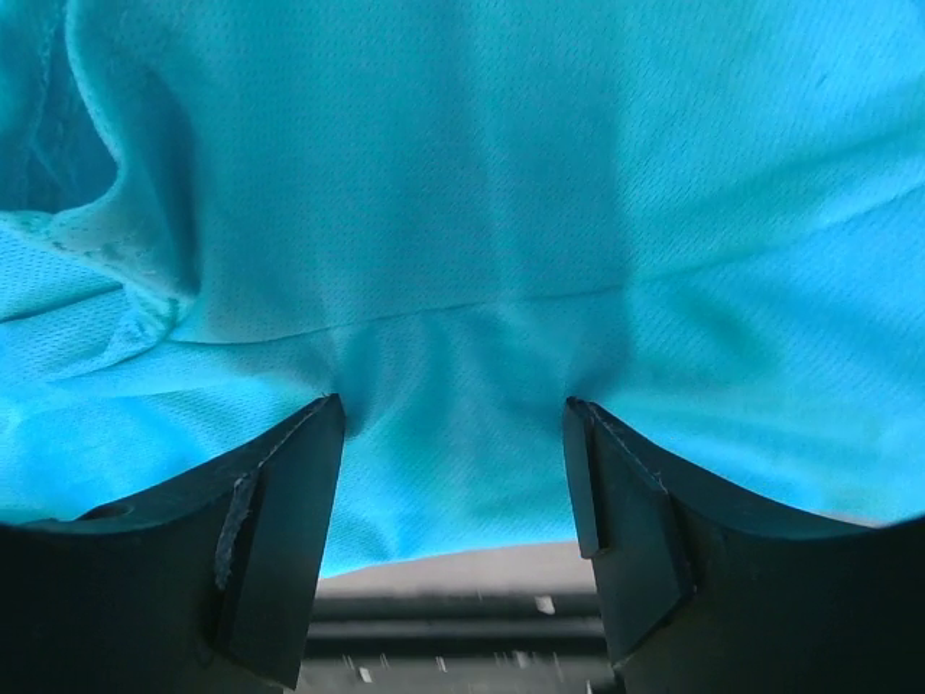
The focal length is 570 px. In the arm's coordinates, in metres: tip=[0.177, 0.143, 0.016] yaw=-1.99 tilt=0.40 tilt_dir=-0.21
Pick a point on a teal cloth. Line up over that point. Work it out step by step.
Teal cloth: pixel (457, 216)
Going straight down, the gripper lands at: (456, 403)
Offset right in the picture ≈ 0.000 m
Offset up in the picture ≈ 0.050 m
Picture right, in the arm's axes = (cos(yaw), sin(yaw)) = (cos(-1.99), sin(-1.99)) = (-0.407, -0.913)
Picture up, in the arm's axes = (-sin(yaw), cos(yaw)) = (0.913, -0.407)
Move = offset right × picture right + offset up × picture up = 0.000 × (-0.407, -0.913) + 0.050 × (0.913, -0.407) = (0.046, -0.020) m
Goal = tip + move = (0.177, 0.143) + (0.046, -0.020) = (0.223, 0.123) m
Length of the move = √(0.046² + (-0.020)²) = 0.050 m
Already lined up (within 0.02 m)? 0.050 ≥ 0.02, so no
